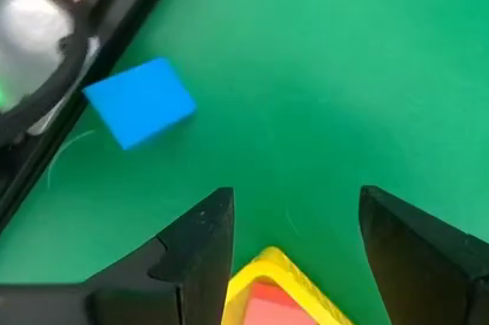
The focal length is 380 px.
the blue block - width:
3.5 centimetres
